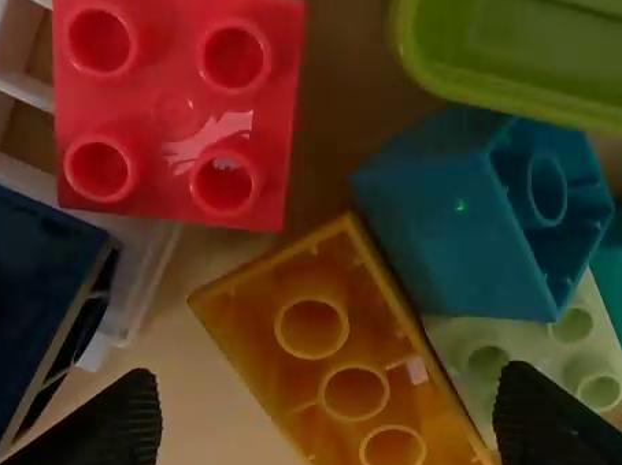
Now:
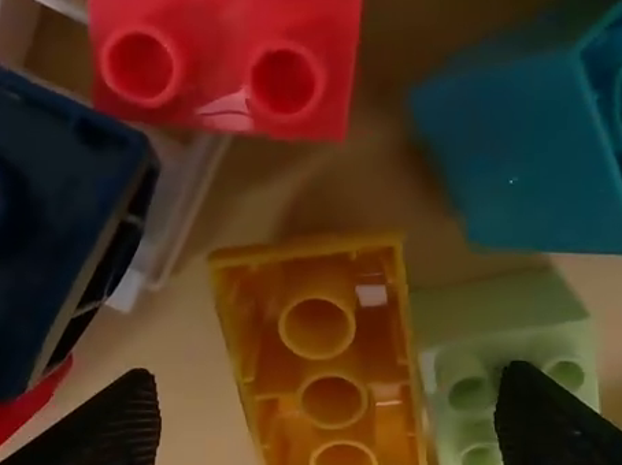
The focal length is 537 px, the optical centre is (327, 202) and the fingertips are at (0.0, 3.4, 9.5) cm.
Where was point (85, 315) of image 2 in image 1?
[54, 384]
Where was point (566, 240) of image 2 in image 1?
[491, 305]
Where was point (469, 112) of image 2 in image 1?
[400, 195]
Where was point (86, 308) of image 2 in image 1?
[56, 377]
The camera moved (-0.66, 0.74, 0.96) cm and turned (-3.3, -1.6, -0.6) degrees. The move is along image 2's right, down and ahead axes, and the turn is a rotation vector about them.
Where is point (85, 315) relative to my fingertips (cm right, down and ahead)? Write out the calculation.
Same point in image 1: (54, 384)
Lens distortion: small, but the shift is too small to rely on once the turn is undone
Depth by eye ≈ 7.7 cm
Right of the camera = (x - centre x) · depth / focal length = (85 - 327) · 7.7 / 537 = -3.5 cm
Down from the camera = (y - centre y) · depth / focal length = (315 - 202) · 7.7 / 537 = 1.6 cm
From the fingertips = (right, down, depth) - fingertips = (-3.5, 1.6, 7.7) - (0.0, 3.4, 9.5) = (-3.5, -1.8, -1.8) cm
Between the fingers? no
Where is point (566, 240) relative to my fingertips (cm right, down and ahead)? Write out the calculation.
Same point in image 1: (491, 305)
Lens distortion: small
With the camera's turn undone = (491, 305) rotated by (3.3, 1.6, 0.6) degrees = (505, 276)
Shift in x = 505 - 566 = -61 px
Pixels from centre = 505 - 327 = 178 px
Depth = (focal length · move right - pixels from centre · move ahead) / shift = (537 · (-0.66) - 178 · 0.96) / (-61) = (-354.42 - 170.88) / (-61) = -525.3 / (-61) = 8.6 cm
Right of the camera = (x - centre x) · depth / focal length = (566 - 327) · 8.6 / 537 = 3.8 cm
Down from the camera = (y - centre y) · depth / focal length = (240 - 202) · 8.6 / 537 = 0.6 cm
From the fingertips = (right, down, depth) - fingertips = (3.8, 0.6, 8.6) - (0.0, 3.4, 9.5) = (3.8, -2.8, -0.9) cm
Between the fingers? no
